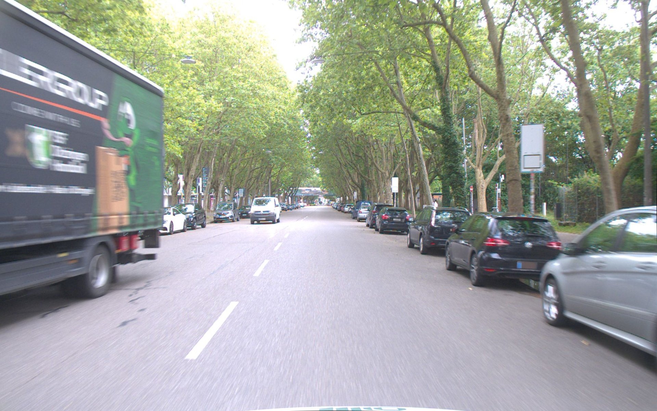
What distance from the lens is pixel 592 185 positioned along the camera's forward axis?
31.7 meters

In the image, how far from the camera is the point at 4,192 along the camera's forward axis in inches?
253

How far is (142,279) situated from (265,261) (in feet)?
12.1

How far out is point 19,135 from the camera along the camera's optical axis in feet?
21.8

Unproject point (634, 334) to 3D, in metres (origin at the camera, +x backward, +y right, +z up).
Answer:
(-5.69, 3.10, -1.30)

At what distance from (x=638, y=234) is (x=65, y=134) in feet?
24.3

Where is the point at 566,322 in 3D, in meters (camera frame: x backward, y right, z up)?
(-7.39, 3.12, -1.53)

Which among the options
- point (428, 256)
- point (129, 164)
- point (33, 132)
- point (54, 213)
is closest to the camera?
point (33, 132)

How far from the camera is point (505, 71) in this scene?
19.2 m

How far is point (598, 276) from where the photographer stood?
21.0ft

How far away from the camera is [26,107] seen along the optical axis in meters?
6.90

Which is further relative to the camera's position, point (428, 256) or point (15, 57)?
point (428, 256)

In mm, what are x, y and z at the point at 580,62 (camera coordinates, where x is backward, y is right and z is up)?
(-11640, 5189, 2809)

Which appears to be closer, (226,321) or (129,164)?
(226,321)

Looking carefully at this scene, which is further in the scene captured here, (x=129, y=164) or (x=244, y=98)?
(x=244, y=98)

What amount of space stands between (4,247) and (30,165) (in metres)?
1.02

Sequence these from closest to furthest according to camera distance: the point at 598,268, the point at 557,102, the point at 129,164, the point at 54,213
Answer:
the point at 598,268, the point at 54,213, the point at 129,164, the point at 557,102

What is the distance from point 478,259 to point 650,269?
18.9 feet

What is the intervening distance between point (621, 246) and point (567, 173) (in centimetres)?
4718

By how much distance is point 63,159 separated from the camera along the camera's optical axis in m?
7.73

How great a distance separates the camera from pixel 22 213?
21.8 ft

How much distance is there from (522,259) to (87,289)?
25.7 ft

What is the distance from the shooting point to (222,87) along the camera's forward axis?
160ft
